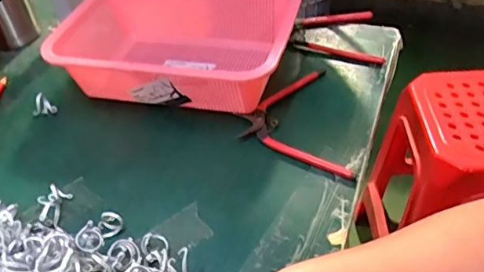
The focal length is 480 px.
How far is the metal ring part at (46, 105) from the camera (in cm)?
56.2
